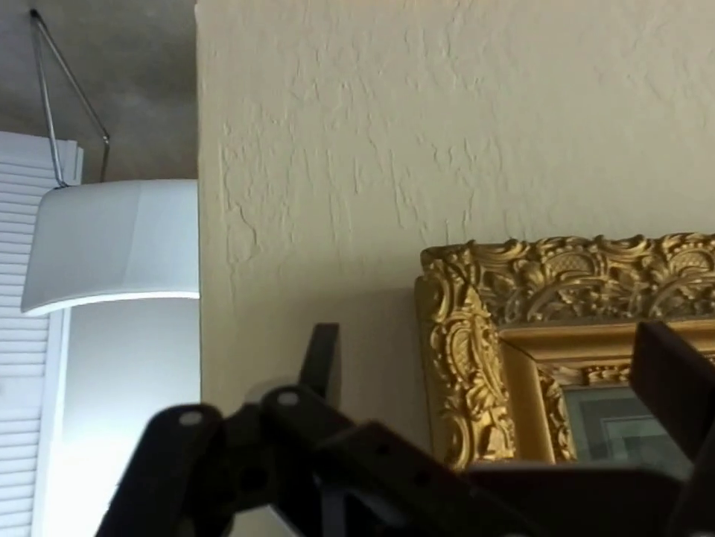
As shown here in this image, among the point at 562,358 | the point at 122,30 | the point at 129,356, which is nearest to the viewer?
the point at 562,358

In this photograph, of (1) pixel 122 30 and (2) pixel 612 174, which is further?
(1) pixel 122 30

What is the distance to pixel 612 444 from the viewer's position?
9.79 inches

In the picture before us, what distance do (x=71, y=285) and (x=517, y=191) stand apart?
112.3cm

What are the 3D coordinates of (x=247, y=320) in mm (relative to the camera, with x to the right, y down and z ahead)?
(-56, 26, 282)

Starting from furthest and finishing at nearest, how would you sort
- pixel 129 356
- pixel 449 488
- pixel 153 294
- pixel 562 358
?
pixel 129 356, pixel 153 294, pixel 562 358, pixel 449 488

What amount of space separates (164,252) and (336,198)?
3.344 ft

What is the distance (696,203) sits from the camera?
1.034 feet

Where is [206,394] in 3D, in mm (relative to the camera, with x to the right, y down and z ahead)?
(-72, 61, 267)

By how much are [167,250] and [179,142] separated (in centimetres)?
90.3

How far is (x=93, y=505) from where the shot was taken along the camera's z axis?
5.339ft

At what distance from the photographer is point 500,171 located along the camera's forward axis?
1.054ft

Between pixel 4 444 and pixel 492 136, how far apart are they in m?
1.677

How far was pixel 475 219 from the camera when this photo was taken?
30.8 cm

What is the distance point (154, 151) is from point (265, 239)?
1940 mm

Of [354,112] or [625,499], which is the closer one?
[625,499]

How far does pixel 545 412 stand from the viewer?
244mm

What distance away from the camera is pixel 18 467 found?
60.07 inches

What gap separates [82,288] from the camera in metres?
1.182

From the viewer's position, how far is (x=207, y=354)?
274 millimetres

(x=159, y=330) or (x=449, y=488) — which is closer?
(x=449, y=488)

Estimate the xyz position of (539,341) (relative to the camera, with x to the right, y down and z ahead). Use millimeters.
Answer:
(87, 35, 256)

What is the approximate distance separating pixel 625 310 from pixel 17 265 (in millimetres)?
1872
